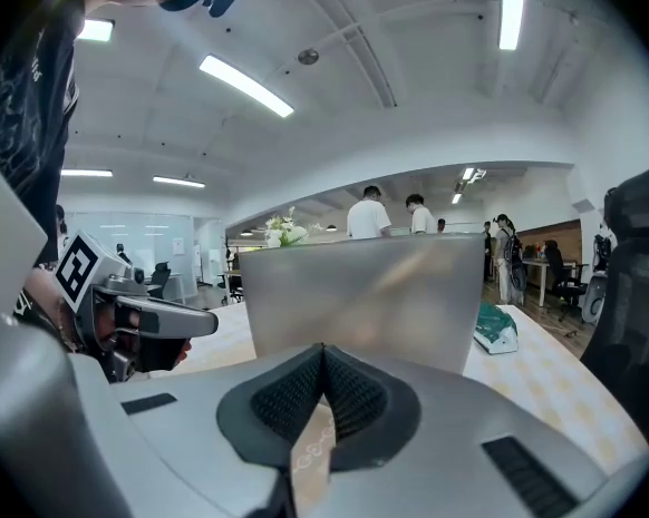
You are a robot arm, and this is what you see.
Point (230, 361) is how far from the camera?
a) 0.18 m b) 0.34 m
b)
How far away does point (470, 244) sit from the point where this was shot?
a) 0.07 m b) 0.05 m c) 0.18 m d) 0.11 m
d)
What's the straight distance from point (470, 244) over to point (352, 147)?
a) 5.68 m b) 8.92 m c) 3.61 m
c)
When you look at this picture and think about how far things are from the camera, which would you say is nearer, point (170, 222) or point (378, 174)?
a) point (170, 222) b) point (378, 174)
b)
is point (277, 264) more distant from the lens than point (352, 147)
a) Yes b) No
b)
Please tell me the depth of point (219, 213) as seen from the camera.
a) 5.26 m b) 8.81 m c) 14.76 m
a)
